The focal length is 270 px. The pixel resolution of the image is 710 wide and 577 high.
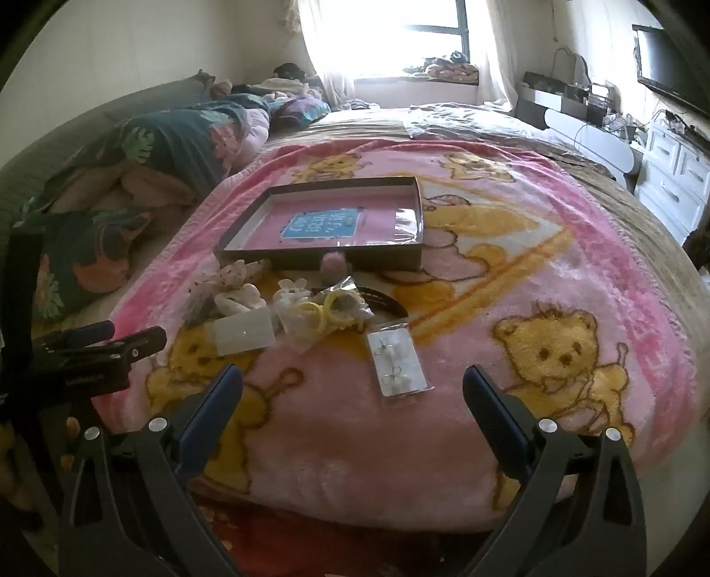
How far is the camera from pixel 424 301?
297 mm

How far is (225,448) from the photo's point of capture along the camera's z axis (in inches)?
8.09

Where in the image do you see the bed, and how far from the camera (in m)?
(510, 120), 1.123 m

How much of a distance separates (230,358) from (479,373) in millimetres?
246

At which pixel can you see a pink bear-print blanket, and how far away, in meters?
[443,435], 0.190 meters

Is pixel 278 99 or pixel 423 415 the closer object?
pixel 423 415

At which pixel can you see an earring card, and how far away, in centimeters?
(399,362), 22.9 centimeters

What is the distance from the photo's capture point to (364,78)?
2189 millimetres

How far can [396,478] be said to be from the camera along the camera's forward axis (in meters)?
0.18

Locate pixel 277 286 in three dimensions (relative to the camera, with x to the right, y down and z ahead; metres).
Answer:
(-0.097, -0.006, 0.346)

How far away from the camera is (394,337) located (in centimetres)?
24.9

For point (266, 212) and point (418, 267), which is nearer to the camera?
point (418, 267)

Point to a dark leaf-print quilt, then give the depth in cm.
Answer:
(177, 142), 47.5 cm

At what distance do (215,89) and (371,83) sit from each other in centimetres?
156.6

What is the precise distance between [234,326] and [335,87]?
2.81m

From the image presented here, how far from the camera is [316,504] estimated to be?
0.572 feet

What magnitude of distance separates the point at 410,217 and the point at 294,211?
0.22 metres

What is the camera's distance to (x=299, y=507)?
17.5 cm

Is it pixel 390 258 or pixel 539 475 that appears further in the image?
pixel 390 258

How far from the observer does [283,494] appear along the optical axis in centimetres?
18.1

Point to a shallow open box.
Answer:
(248, 255)

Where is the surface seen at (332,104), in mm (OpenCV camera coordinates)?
(-197, -1841, 2222)
